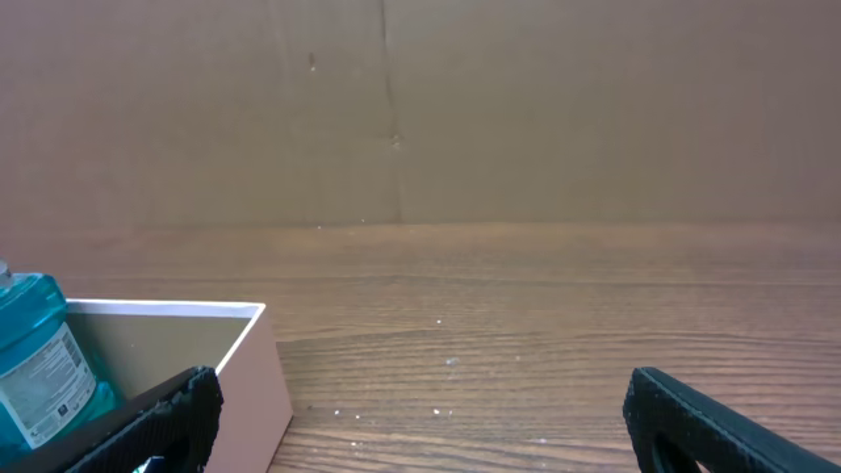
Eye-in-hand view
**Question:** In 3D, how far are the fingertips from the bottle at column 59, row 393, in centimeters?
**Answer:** 30 centimeters

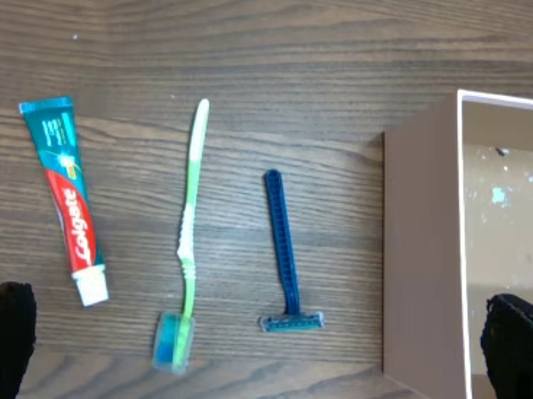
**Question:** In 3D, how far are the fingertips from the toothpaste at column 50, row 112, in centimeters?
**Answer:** 28 centimeters

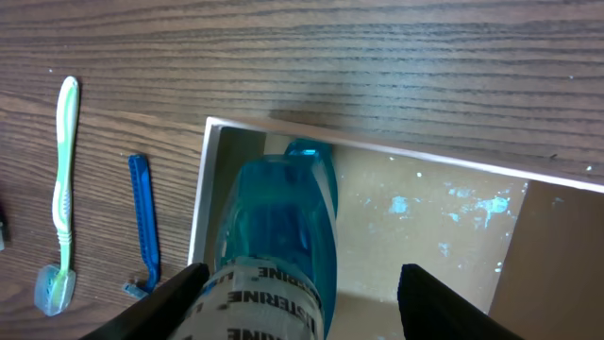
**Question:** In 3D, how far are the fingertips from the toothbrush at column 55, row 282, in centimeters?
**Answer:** 25 centimeters

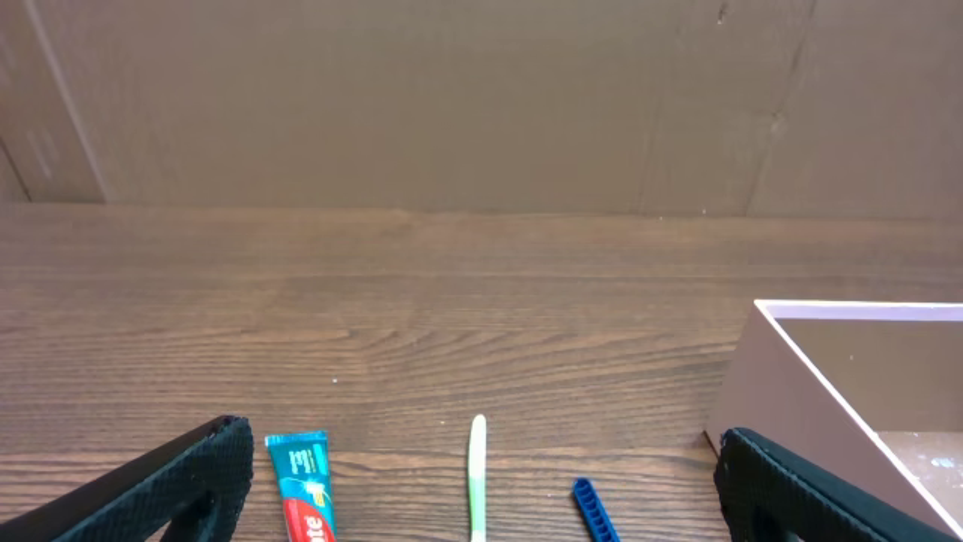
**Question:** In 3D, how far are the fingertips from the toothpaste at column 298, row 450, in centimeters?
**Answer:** 22 centimeters

